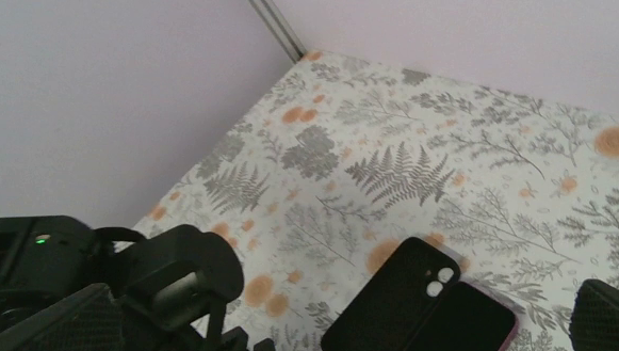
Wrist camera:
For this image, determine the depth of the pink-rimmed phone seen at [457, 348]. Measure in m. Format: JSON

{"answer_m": 0.397}

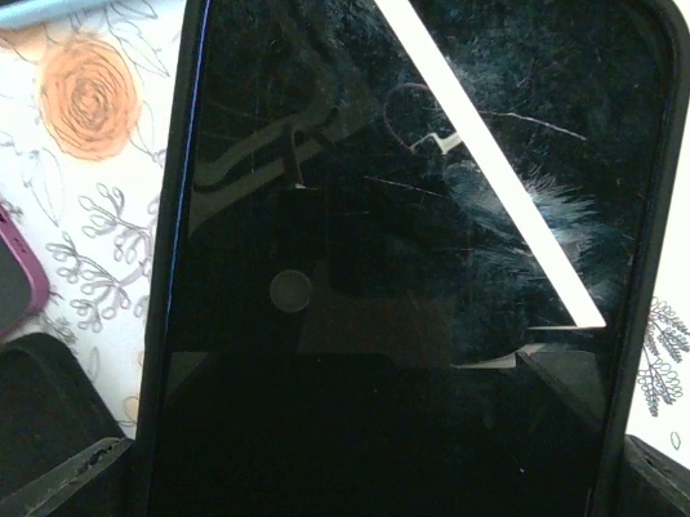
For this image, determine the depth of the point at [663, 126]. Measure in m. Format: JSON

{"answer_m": 0.078}

